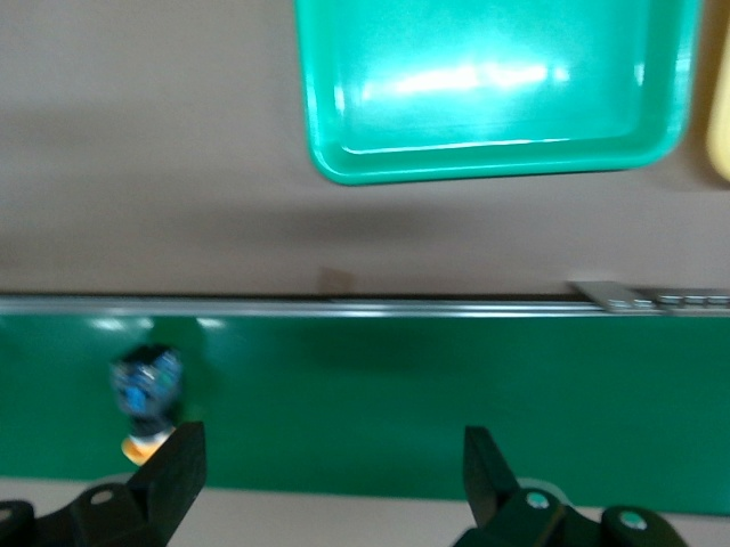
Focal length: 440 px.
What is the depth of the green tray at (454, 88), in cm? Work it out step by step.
Physical size ≈ 25.2 cm
Opposite edges: (305, 92), (689, 92)
Size in pixels = 689 − 305 = 384 px
Depth = focal length × physical size ÷ size in pixels = 440 × 25.2 ÷ 384 = 28.9 cm
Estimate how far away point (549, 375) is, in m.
0.296
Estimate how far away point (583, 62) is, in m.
0.304
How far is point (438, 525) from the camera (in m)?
0.420
